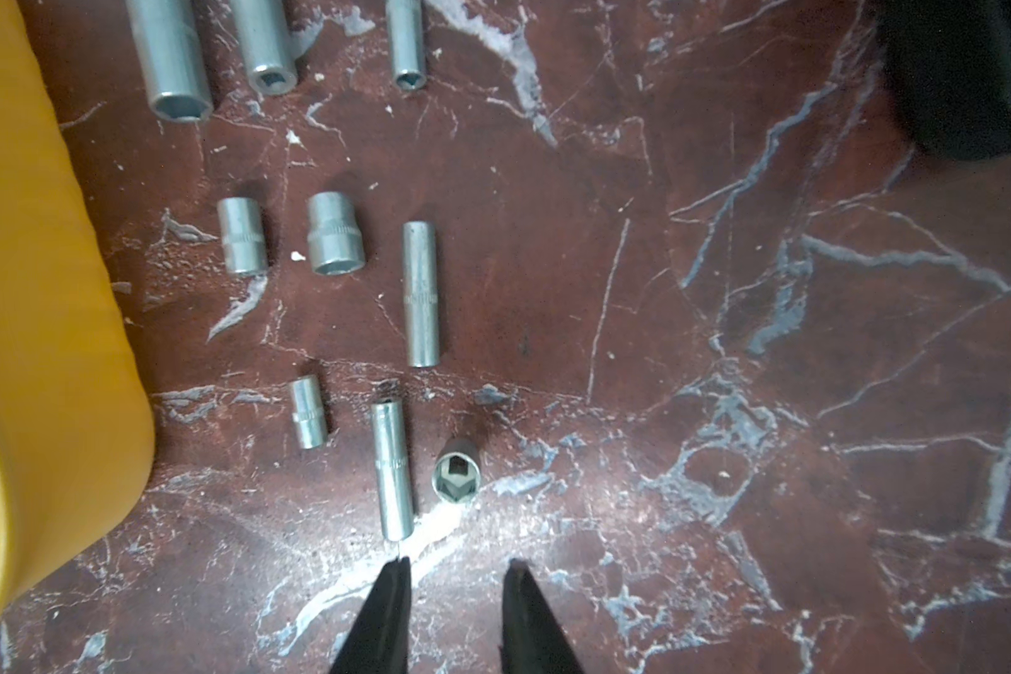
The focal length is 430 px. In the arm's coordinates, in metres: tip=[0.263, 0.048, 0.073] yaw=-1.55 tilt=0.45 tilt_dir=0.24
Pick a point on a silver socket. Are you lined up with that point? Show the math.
Silver socket: at (384, 413)
Going straight down, the gripper lands at: (470, 498)
Error right in the picture ≈ -0.031 m
Error up in the picture ≈ 0.026 m
Picture right, in the arm's axes = (cos(yaw), sin(yaw)) = (cos(-1.55), sin(-1.55)) = (0.021, -1.000)
Picture up, in the arm's axes = (-sin(yaw), cos(yaw)) = (1.000, 0.021)
Move = error right · picture right + error up · picture up = -0.031 · (0.021, -1.000) + 0.026 · (1.000, 0.021) = (0.025, 0.032) m
New position = tip + move = (0.263, 0.048) + (0.025, 0.032) = (0.288, 0.080) m
Length of the move = √(0.025² + 0.032²) = 0.041 m
Lined up (within 0.02 m)? 0.041 ≥ 0.02, so no
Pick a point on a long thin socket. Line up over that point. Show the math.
Long thin socket: at (165, 42)
Going straight down, the gripper lands at: (470, 498)
Error right in the picture ≈ -0.103 m
Error up in the picture ≈ 0.142 m
Picture right, in the arm's axes = (cos(yaw), sin(yaw)) = (cos(-1.55), sin(-1.55)) = (0.021, -1.000)
Picture up, in the arm's axes = (-sin(yaw), cos(yaw)) = (1.000, 0.021)
Move = error right · picture right + error up · picture up = -0.103 · (0.021, -1.000) + 0.142 · (1.000, 0.021) = (0.140, 0.106) m
New position = tip + move = (0.263, 0.048) + (0.140, 0.106) = (0.403, 0.154) m
Length of the move = √(0.140² + 0.106²) = 0.176 m
Lined up to begin with (within 0.02 m)? 0.176 ≥ 0.02, so no
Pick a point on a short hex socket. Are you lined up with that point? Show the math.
Short hex socket: at (333, 239)
Going straight down, the gripper lands at: (470, 498)
Error right in the picture ≈ -0.046 m
Error up in the picture ≈ 0.080 m
Picture right, in the arm's axes = (cos(yaw), sin(yaw)) = (cos(-1.55), sin(-1.55)) = (0.021, -1.000)
Picture up, in the arm's axes = (-sin(yaw), cos(yaw)) = (1.000, 0.021)
Move = error right · picture right + error up · picture up = -0.046 · (0.021, -1.000) + 0.080 · (1.000, 0.021) = (0.079, 0.048) m
New position = tip + move = (0.263, 0.048) + (0.079, 0.048) = (0.342, 0.096) m
Length of the move = √(0.079² + 0.048²) = 0.092 m
Lined up (within 0.02 m)? 0.092 ≥ 0.02, so no
